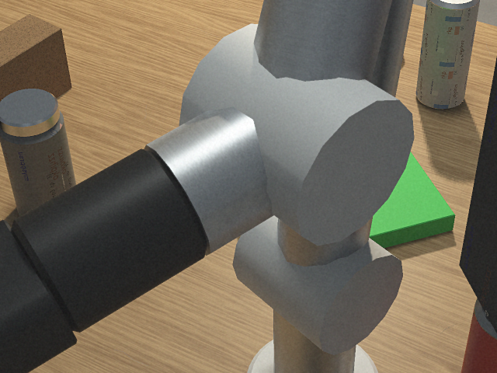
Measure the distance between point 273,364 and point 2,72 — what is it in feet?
1.485

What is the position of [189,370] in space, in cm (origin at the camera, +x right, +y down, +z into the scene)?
(-5.0, 15.3, 81.4)

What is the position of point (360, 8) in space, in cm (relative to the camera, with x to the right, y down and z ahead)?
(5.2, -8.3, 45.4)

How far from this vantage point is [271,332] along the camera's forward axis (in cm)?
84.2

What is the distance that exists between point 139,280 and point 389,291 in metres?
0.271

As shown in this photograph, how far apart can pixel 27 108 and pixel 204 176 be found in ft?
1.539

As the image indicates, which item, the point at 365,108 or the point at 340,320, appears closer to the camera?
the point at 365,108

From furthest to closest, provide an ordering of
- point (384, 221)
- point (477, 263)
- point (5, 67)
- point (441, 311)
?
point (5, 67)
point (384, 221)
point (441, 311)
point (477, 263)

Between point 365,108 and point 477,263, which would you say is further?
point 477,263

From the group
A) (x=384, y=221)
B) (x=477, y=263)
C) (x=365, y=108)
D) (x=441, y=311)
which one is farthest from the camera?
(x=384, y=221)

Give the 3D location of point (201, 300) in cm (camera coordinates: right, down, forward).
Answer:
(-4.2, 10.1, 87.1)

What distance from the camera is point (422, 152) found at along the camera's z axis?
3.323 ft

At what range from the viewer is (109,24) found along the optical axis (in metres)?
1.204

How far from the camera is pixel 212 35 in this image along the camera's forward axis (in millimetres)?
1182

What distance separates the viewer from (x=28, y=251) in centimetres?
43.0

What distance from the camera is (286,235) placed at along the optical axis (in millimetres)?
638

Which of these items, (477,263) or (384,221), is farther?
(384,221)

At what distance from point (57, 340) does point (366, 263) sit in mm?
251

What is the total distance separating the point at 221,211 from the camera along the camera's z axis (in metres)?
0.450

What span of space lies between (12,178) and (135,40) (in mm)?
329

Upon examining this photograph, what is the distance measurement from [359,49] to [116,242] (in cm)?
14.5

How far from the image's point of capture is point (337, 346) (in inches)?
25.97

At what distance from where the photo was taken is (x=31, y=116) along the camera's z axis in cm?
86.7
